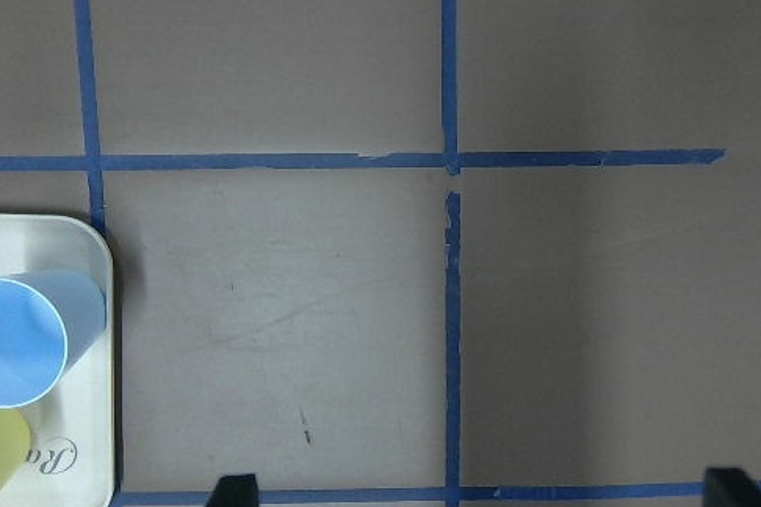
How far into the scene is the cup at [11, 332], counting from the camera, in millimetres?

~473 millimetres

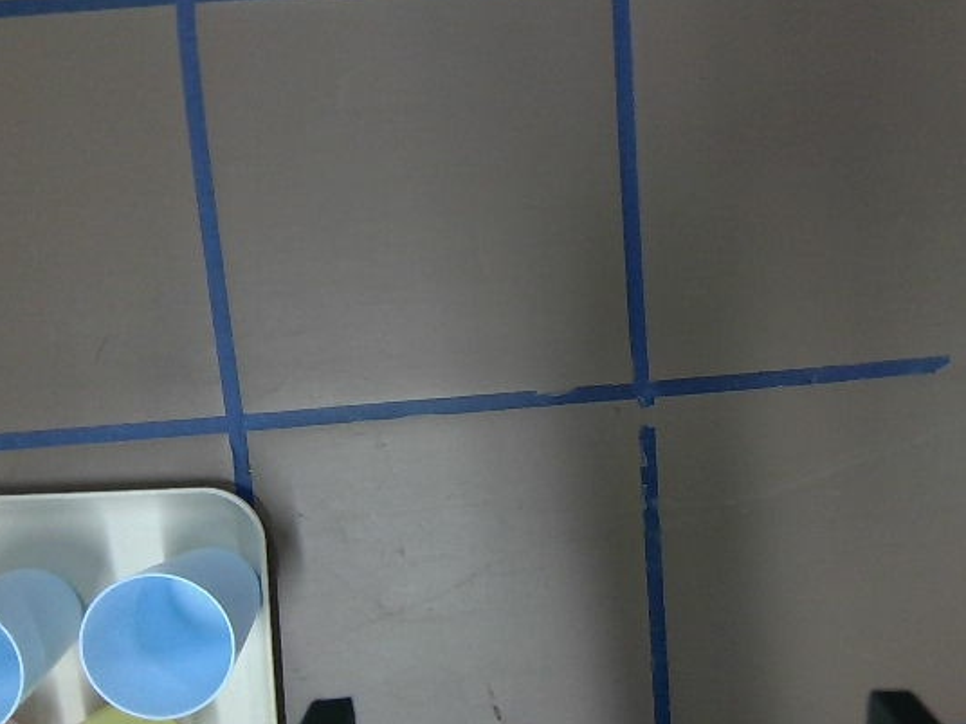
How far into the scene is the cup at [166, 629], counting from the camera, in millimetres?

~480 millimetres

